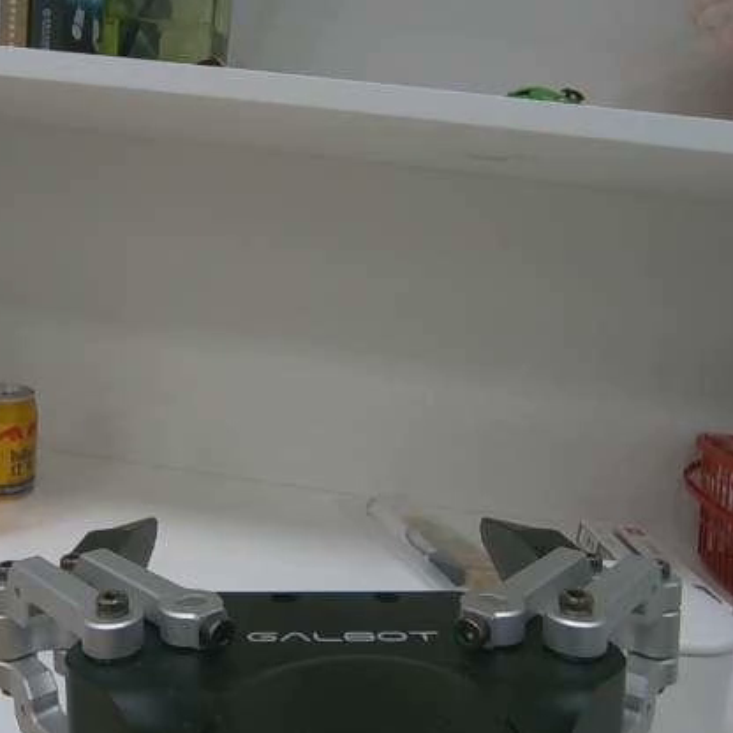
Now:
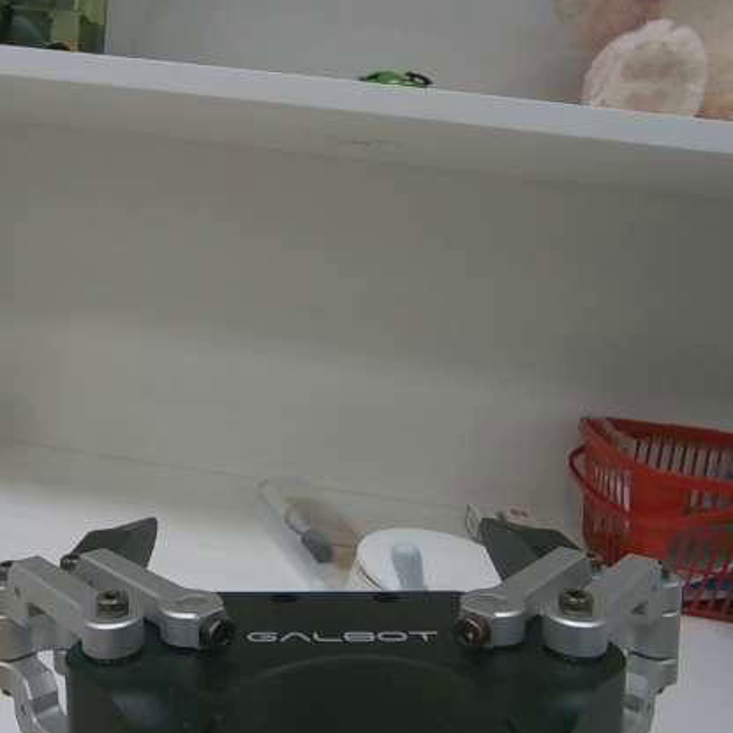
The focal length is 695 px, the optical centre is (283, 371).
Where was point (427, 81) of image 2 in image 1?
[580, 98]
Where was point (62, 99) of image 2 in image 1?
[201, 114]
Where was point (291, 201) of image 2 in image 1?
[400, 215]
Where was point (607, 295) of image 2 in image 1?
[722, 309]
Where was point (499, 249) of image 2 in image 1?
[613, 263]
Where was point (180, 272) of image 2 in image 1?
[284, 286]
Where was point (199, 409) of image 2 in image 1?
[300, 425]
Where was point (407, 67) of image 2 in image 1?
[523, 79]
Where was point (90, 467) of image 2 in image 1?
[192, 485]
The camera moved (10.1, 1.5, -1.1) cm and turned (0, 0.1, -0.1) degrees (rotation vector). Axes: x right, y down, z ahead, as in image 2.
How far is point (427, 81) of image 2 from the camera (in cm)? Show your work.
In image 1: (580, 98)
Lens distortion: small
With the camera's turn undone = (580, 98) rotated by (0, -0.1, 0.1) degrees = (579, 99)
Shift in x = 579 − 427 = 152 px
Pixels from centre = 579 − 283 = 296 px
Depth = (focal length × move right − pixels from centre × move ahead) / shift = (695 × 10.1 − 296 × (-1.1)) / 152 = (7019.5 − (-325.6)) / 152 = 7345.1 / 152 = 48.3 cm
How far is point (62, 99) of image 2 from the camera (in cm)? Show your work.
In image 1: (201, 114)
Lens distortion: small
With the camera's turn undone = (201, 114) rotated by (0, -0.1, 0.1) degrees = (200, 114)
Shift in x = 200 − 62 = 138 px
Pixels from centre = 200 − 283 = -83 px
Depth = (focal length × move right − pixels from centre × move ahead) / shift = (695 × 10.1 − (-83) × (-1.1)) / 138 = (7019.5 − 91.3) / 138 = 6928.2 / 138 = 50.2 cm
